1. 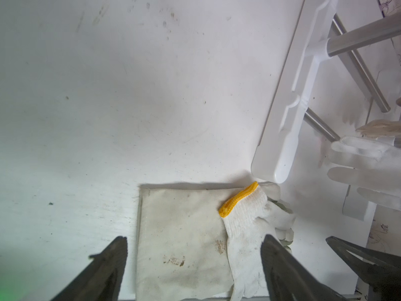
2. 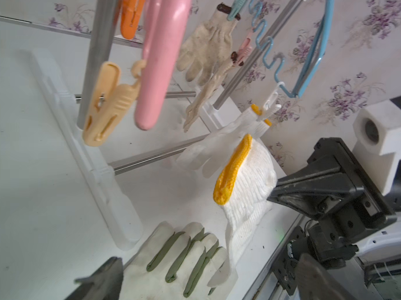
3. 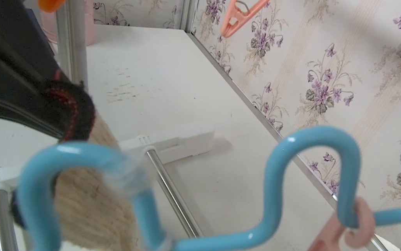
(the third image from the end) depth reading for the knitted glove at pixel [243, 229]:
25.2 cm.
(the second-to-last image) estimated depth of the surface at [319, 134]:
70.0 cm.
